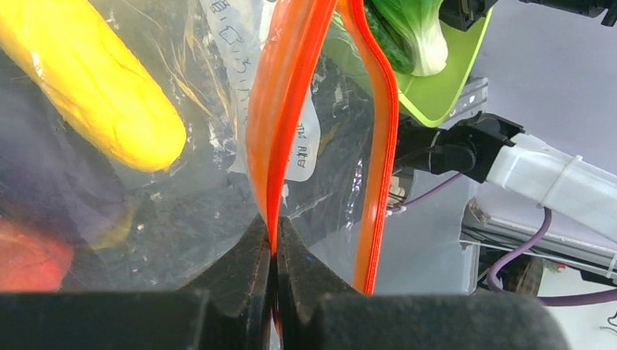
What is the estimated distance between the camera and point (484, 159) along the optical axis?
0.49m

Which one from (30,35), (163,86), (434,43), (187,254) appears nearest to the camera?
(30,35)

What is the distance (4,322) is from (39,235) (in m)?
0.25

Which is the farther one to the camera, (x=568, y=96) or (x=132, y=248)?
(x=568, y=96)

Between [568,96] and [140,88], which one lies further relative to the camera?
[568,96]

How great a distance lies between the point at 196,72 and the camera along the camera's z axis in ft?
1.12

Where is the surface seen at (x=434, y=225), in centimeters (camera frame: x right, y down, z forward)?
(23.1, 9.2, 75.4)

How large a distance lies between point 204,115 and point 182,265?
14.1 cm

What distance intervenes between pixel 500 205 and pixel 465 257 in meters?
0.14

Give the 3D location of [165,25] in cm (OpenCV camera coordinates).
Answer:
(-11.4, -11.9, 31.1)

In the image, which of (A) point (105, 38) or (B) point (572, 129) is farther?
(B) point (572, 129)

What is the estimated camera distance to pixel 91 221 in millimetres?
238

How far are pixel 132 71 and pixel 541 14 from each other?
69.8 centimetres

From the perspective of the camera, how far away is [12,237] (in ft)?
0.74

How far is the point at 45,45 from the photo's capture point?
0.18m

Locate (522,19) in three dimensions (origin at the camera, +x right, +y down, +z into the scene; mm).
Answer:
(360, -263, 698)

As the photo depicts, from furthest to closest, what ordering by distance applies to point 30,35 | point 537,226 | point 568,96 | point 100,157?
point 537,226, point 568,96, point 100,157, point 30,35

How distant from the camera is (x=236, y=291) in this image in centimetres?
7.8

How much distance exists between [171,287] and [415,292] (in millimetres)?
548

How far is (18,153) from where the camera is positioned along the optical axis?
0.23m

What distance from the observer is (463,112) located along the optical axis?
29.08 inches

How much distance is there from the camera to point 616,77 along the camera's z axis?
2.109ft

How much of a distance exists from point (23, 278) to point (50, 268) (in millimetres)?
15
